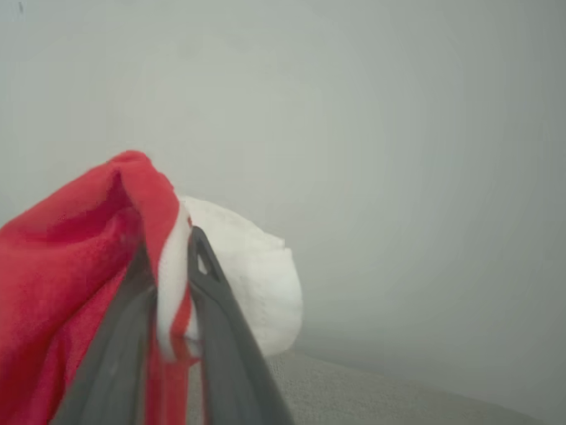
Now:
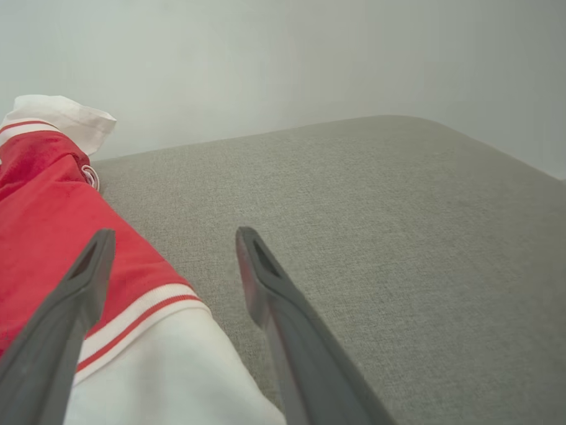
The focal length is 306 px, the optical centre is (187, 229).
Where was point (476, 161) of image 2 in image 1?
out of view
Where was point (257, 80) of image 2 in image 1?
[417, 267]
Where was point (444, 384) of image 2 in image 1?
out of view
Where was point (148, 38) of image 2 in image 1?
[289, 164]
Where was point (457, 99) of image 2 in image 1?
out of view
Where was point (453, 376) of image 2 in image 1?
out of view
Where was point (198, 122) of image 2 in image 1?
[306, 281]
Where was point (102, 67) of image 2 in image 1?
[207, 174]
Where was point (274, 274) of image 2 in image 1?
on the gripper
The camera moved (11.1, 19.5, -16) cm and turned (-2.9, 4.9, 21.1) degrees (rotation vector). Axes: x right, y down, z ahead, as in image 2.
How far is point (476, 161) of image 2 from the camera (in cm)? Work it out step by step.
In image 1: out of view, so can't triangulate
Depth ≈ 29.0 cm
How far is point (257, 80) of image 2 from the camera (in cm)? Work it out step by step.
In image 1: (417, 267)
Lens distortion: small
Without the rotation = (417, 267) rotated by (2.9, -4.9, -21.1) degrees = (375, 174)
Parallax in x = 375 - 257 = 118 px
Pixels from centre = 375 - 187 = 188 px
Depth = (focal length * move right - pixels from centre * move ahead) / parallax = (306 * 11.1 - 188 * (-16)) / 118 = (3396.6 - (-3008)) / 118 = 6404.6 / 118 = 54.3 cm
